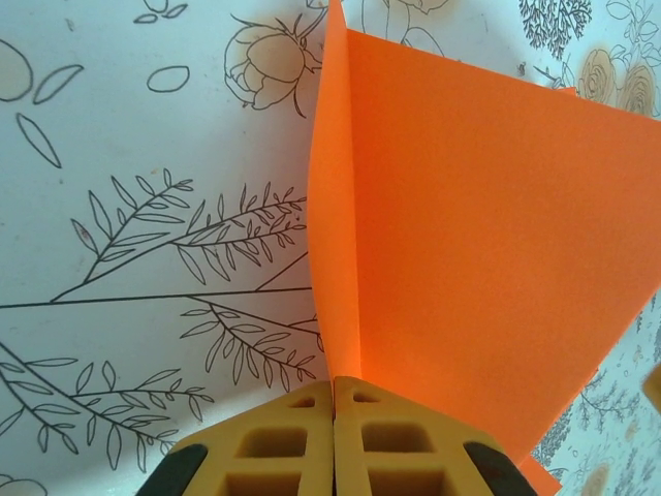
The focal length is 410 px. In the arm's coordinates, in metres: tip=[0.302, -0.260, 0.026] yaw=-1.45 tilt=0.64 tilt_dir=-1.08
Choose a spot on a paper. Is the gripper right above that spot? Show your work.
Paper: at (333, 206)
Where the gripper would land: (297, 369)
Offset right in the image ≈ 0.009 m
Offset up in the image ≈ 0.043 m
Image right, in the arm's axes = (cos(yaw), sin(yaw)) = (cos(-1.45), sin(-1.45)) = (0.121, -0.993)
Image up, in the arm's axes = (-sin(yaw), cos(yaw)) = (0.993, 0.121)
Move = offset right × image right + offset up × image up = 0.009 × (0.121, -0.993) + 0.043 × (0.993, 0.121) = (0.044, -0.004) m
Target = tip + move = (0.302, -0.260) + (0.044, -0.004) = (0.346, -0.264) m
Distance to move = √(0.044² + (-0.004)²) = 0.044 m
Lined up (within 0.02 m)? 0.044 ≥ 0.02, so no
